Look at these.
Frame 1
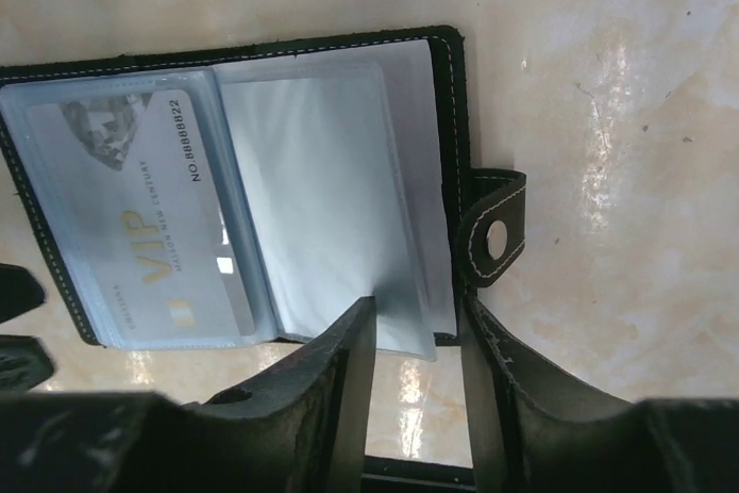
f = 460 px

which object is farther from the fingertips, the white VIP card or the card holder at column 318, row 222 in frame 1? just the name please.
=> the white VIP card
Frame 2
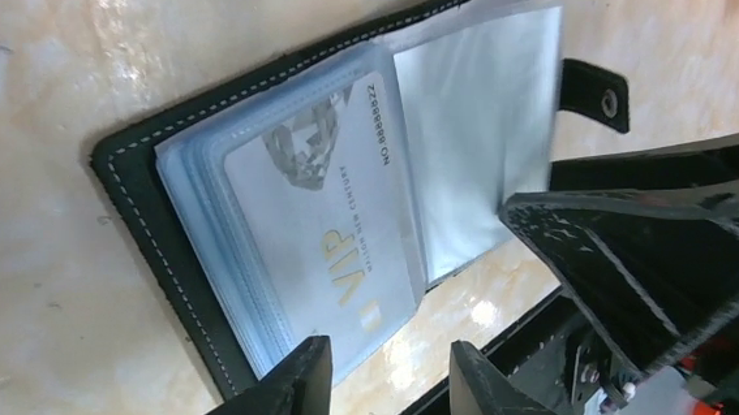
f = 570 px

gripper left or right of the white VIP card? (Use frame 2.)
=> right
